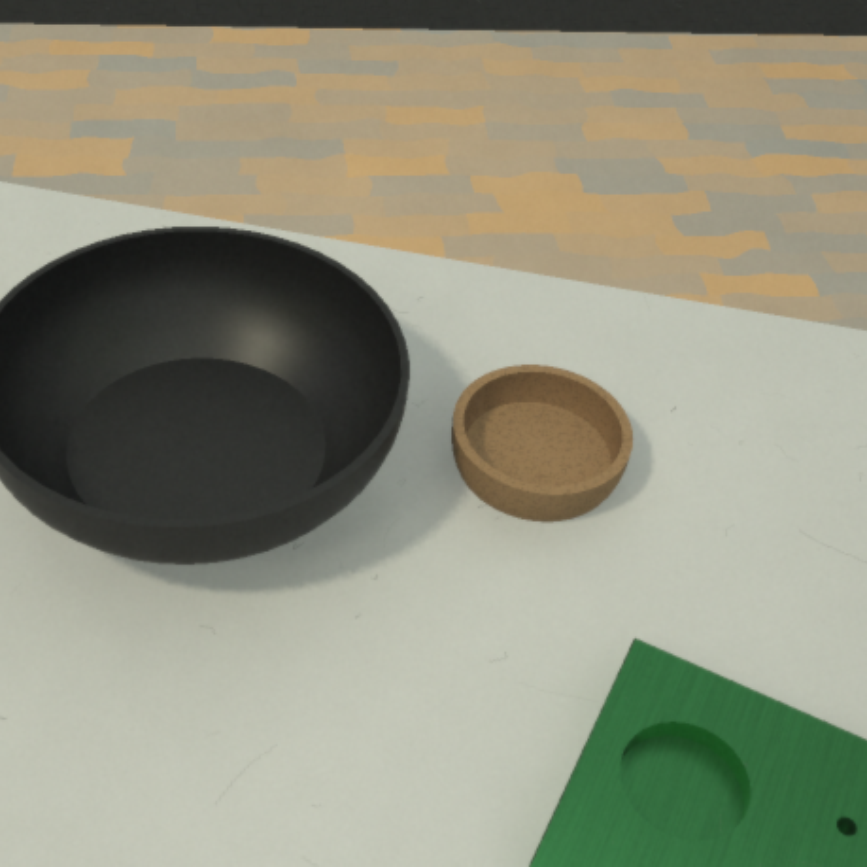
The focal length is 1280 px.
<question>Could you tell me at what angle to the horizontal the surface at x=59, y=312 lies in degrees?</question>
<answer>69 deg</answer>
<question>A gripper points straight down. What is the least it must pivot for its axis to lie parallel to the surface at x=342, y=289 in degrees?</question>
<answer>5 deg</answer>
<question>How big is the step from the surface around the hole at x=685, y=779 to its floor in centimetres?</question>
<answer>0.7 centimetres</answer>
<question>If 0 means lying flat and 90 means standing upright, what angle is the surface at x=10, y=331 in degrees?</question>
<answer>81 deg</answer>
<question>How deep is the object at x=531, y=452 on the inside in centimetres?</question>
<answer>1.2 centimetres</answer>
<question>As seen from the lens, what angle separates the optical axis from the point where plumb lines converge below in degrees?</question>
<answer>44 deg</answer>
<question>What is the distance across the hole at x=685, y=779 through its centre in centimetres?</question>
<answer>3.2 centimetres</answer>
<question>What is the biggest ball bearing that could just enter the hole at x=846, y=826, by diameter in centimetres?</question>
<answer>0.5 centimetres</answer>
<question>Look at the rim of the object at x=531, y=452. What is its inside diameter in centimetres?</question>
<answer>4.9 centimetres</answer>
